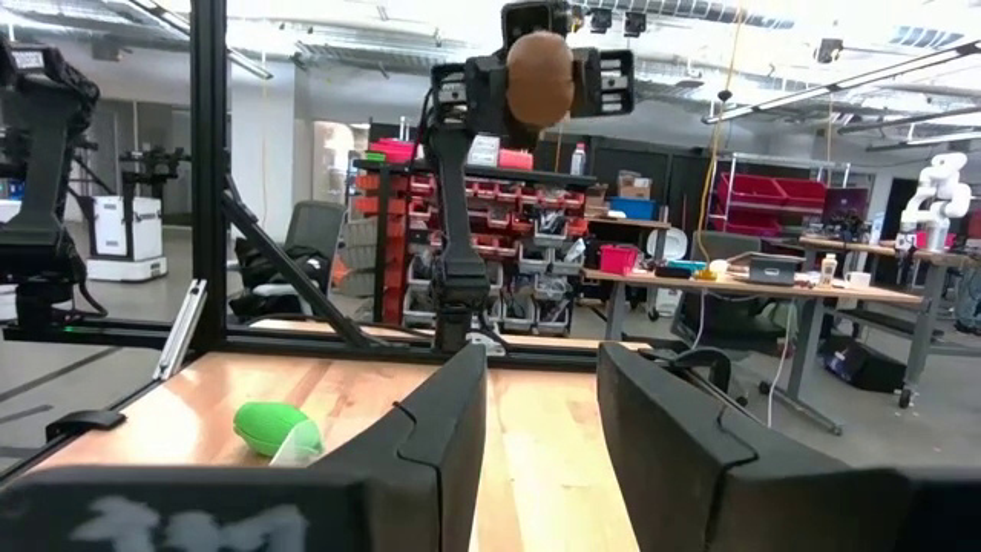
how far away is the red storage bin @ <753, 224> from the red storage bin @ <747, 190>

29.9 cm

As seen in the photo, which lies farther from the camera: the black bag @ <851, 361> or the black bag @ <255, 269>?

the black bag @ <851, 361>

